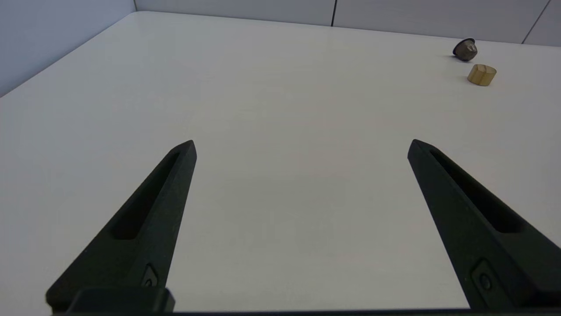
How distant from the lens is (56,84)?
0.344 m

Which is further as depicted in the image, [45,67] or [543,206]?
[45,67]

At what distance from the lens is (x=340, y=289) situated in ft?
0.588

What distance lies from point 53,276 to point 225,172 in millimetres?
134

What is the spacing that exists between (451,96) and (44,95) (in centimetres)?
51.5

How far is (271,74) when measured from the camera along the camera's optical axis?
40.1cm

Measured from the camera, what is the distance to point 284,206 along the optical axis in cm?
22.7

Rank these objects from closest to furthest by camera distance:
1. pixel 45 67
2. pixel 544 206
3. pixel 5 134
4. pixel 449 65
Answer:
pixel 544 206, pixel 5 134, pixel 45 67, pixel 449 65

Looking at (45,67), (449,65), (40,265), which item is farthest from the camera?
(449,65)

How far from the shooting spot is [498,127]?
1.107 ft

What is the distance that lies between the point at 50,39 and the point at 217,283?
0.426 m

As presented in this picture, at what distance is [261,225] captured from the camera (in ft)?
0.694

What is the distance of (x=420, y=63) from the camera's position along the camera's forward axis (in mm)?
473

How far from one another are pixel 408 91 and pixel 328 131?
162 mm

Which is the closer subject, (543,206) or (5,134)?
(543,206)

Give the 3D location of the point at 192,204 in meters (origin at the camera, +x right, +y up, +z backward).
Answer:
(-0.073, -0.033, -0.222)

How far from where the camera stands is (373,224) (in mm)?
220

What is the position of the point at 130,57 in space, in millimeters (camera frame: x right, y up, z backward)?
(-228, 154, -415)

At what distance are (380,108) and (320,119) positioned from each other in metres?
0.085

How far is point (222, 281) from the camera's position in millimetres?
178

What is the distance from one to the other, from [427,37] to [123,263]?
67.8 centimetres

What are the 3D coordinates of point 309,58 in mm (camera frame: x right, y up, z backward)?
(40, 166, -454)

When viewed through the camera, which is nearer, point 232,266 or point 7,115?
point 232,266
